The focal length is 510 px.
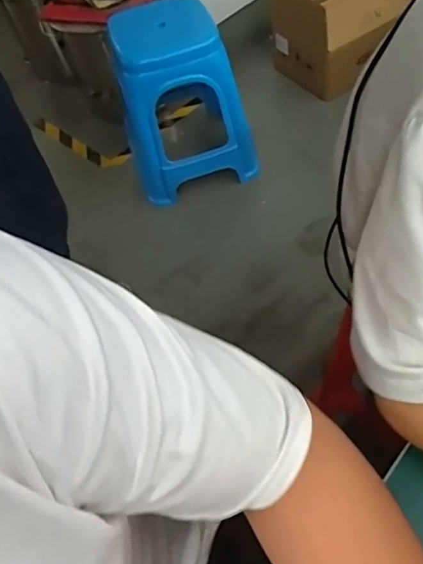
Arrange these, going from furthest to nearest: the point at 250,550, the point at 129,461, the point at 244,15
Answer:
the point at 244,15 → the point at 250,550 → the point at 129,461

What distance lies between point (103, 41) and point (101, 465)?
1764mm

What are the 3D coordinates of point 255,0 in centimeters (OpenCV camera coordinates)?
(17.9, -111.2, 201.1)

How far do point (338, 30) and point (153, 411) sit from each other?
177.1 cm

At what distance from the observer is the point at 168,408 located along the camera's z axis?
247 millimetres

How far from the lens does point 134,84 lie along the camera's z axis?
139.5 cm

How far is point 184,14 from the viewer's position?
141.3 centimetres

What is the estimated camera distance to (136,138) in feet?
5.067

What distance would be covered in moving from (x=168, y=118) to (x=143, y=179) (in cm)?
46.2

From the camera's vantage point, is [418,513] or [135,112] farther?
[135,112]

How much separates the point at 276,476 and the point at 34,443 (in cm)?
16.0

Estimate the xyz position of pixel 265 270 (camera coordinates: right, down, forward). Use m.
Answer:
(0.164, -0.034, 1.484)

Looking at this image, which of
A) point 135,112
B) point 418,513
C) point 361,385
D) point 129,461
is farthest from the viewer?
point 135,112

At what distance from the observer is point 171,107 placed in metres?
1.934

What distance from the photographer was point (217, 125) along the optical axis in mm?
1893

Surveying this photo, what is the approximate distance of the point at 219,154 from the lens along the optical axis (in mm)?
1571

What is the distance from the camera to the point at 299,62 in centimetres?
180.0

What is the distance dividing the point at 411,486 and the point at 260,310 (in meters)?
0.994

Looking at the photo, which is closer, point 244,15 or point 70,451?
point 70,451

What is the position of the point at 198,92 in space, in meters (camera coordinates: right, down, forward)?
(-0.039, -0.706, 1.919)

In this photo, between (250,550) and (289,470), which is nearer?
(289,470)

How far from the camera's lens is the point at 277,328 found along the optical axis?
4.553 ft

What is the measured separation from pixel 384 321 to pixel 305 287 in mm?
1012
